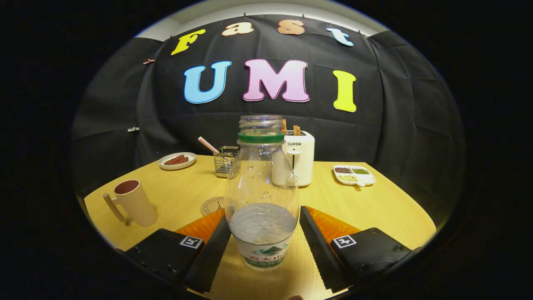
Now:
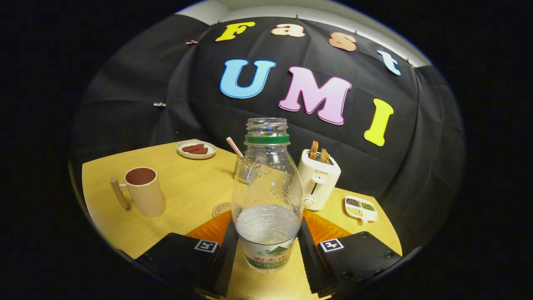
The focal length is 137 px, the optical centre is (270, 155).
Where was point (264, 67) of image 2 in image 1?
[221, 68]
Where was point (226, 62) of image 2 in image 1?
[185, 72]
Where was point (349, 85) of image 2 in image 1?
[305, 64]
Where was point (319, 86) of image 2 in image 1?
[276, 72]
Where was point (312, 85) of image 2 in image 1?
[270, 73]
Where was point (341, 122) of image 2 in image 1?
[307, 99]
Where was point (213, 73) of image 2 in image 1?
[176, 85]
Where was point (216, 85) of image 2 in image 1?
[181, 96]
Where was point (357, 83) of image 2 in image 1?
[312, 60]
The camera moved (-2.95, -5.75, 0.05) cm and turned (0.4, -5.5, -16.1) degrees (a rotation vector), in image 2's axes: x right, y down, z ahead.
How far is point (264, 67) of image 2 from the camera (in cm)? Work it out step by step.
Same point in image 1: (221, 68)
Lens distortion: too large to triangulate
Depth ≈ 63.2 cm
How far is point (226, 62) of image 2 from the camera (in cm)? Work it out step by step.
Same point in image 1: (185, 72)
Lens distortion: too large to triangulate
Depth ≈ 66.7 cm
